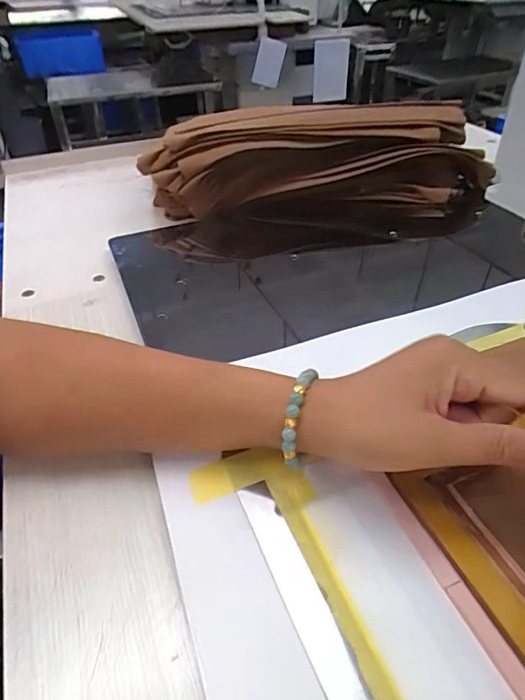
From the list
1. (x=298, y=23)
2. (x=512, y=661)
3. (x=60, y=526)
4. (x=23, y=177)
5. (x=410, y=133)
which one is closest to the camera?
(x=512, y=661)

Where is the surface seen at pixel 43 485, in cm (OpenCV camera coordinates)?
(-13.8, 8.6, 30.1)

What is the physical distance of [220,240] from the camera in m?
0.589

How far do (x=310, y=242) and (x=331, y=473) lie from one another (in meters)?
0.395

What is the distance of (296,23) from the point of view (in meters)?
2.431

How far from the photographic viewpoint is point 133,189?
668 mm

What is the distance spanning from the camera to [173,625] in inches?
9.48

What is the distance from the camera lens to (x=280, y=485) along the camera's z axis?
28.2cm

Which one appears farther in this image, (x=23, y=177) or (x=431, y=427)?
(x=23, y=177)

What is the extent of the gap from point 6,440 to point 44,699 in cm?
13.9

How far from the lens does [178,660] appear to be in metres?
0.228

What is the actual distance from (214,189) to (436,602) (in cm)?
46.7

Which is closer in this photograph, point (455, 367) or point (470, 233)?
point (455, 367)

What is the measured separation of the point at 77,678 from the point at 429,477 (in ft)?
0.692

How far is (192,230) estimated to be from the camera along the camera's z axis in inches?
22.45

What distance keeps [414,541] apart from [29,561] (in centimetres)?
21.2

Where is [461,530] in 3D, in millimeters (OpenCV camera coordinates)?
(106, 96, 255)

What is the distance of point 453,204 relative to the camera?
0.577m

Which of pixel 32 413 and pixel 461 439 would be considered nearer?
pixel 461 439

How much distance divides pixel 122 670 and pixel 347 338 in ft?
0.898

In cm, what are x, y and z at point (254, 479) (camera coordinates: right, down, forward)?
(-0.5, 7.8, 28.7)

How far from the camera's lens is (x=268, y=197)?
1.867ft

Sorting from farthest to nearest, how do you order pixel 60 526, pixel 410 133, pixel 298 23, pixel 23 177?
1. pixel 298 23
2. pixel 23 177
3. pixel 410 133
4. pixel 60 526
